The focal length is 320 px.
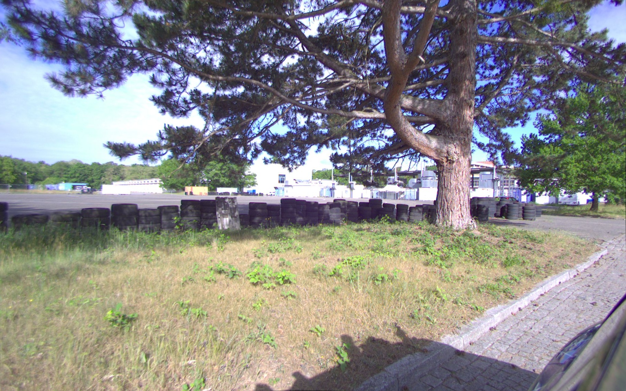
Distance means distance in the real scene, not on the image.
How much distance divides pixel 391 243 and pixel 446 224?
278cm

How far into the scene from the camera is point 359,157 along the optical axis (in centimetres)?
1542

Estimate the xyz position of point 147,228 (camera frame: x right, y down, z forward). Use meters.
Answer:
(-4.48, 0.98, 8.97)

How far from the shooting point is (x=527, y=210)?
19.5 metres

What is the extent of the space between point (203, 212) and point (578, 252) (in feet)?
34.0

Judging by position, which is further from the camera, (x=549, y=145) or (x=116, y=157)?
(x=549, y=145)

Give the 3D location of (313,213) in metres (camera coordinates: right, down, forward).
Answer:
(0.18, 0.88, 13.52)

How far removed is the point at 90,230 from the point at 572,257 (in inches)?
431

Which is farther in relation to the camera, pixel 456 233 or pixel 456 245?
pixel 456 233

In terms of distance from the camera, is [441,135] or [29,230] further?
[441,135]

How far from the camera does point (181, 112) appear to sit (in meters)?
8.29

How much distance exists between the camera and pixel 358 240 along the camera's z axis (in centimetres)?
781

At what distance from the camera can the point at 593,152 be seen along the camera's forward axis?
1021 inches

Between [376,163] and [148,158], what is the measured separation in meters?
9.63

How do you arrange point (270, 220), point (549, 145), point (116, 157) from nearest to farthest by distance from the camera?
point (116, 157) → point (270, 220) → point (549, 145)

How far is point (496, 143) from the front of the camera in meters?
13.1

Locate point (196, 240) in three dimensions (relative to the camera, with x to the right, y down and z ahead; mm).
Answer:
(-2567, 1077, 7407)

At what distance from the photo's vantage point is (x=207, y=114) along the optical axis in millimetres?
8098

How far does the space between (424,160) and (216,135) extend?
320 inches

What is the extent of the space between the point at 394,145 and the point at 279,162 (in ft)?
15.0

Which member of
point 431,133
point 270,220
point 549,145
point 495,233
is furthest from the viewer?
point 549,145

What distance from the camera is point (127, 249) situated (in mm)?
6490

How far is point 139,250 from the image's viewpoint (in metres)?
6.46
